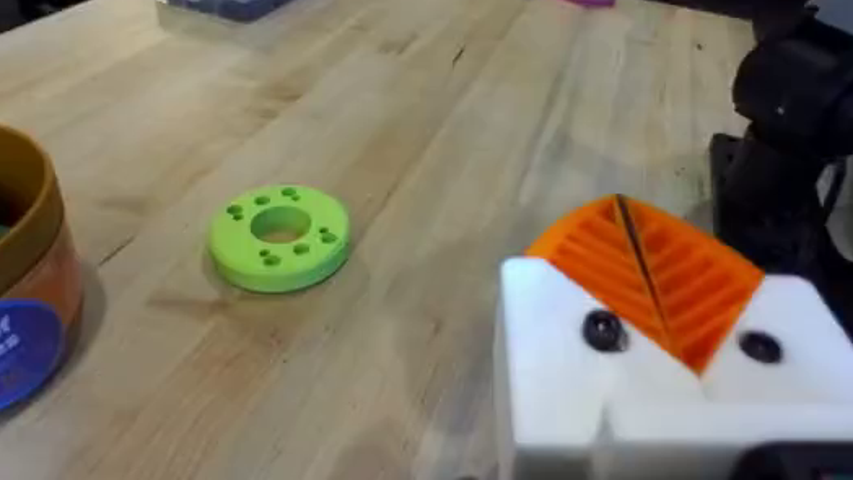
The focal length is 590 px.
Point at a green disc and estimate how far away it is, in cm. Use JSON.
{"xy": [277, 238], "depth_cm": 39.7}
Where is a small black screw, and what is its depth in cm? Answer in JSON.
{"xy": [603, 326], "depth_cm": 11.6}
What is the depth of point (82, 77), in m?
0.538
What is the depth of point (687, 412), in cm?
9.0
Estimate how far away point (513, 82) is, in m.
0.631
